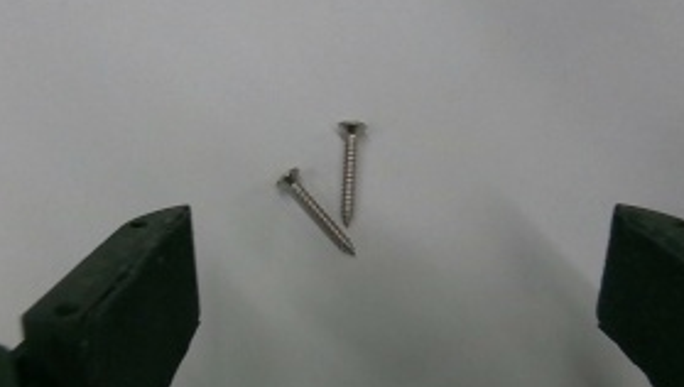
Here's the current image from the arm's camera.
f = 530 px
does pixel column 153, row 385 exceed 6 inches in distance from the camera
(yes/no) No
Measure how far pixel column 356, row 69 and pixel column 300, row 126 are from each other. Roughly 0.8 inches.
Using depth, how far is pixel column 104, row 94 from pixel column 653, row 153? About 5.4 inches.
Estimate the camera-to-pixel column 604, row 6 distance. Looks like 5.2 inches.
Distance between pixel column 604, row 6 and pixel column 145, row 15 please My estimate is 4.7 inches.
